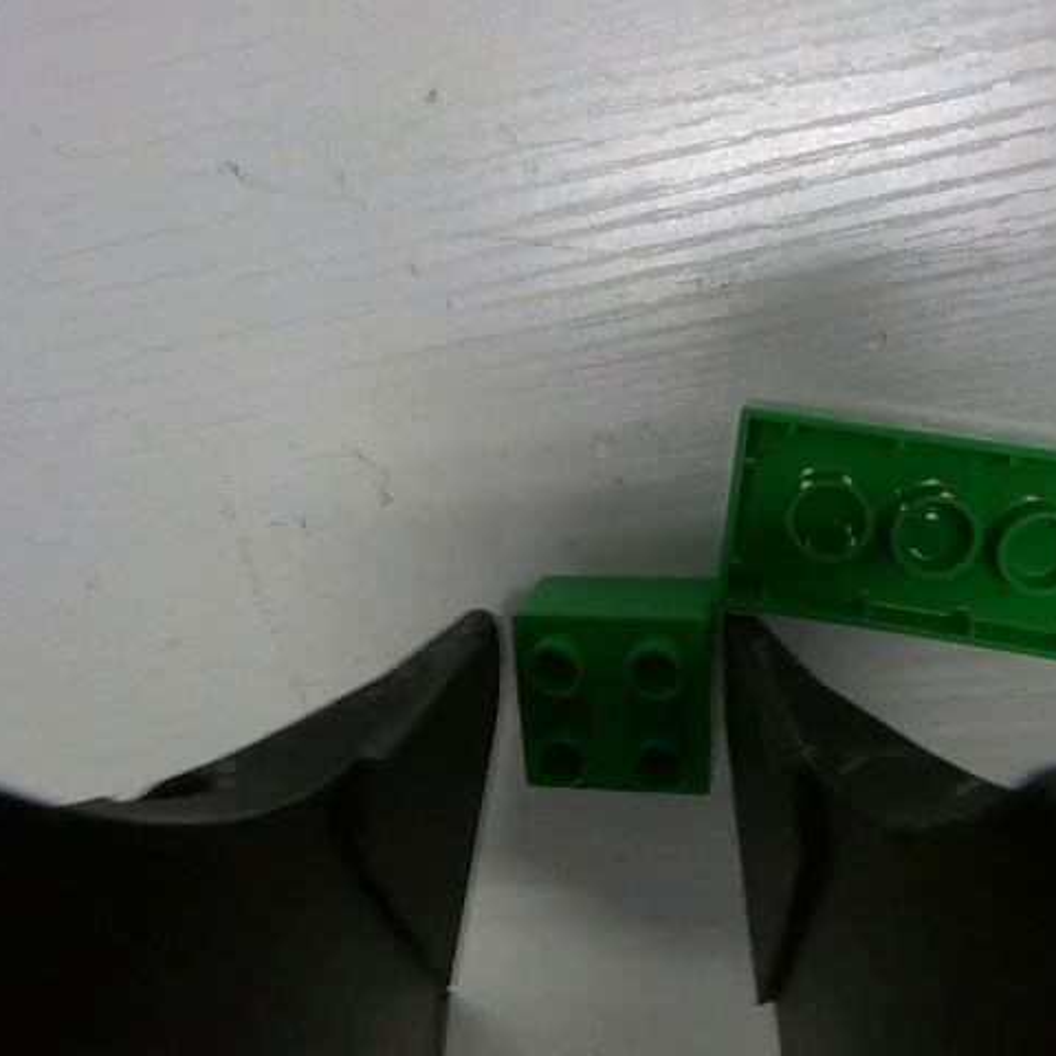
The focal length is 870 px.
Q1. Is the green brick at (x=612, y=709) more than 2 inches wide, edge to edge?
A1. No.

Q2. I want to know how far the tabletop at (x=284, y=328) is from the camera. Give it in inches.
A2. 5.9 inches.

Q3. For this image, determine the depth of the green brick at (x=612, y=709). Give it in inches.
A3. 5.5 inches.

